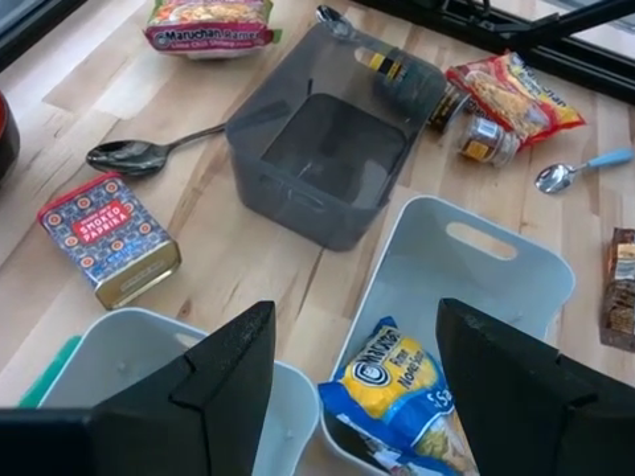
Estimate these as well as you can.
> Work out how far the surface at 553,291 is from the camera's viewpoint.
It's roughly 32.3 cm from the lens.
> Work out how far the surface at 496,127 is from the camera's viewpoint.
It's roughly 44.4 cm from the lens.
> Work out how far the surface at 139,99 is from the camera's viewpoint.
It's roughly 43.2 cm from the lens.
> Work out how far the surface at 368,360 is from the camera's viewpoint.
It's roughly 25.5 cm from the lens.
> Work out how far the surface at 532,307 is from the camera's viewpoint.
It's roughly 34.3 cm from the lens.
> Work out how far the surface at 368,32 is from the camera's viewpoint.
It's roughly 55.4 cm from the lens.
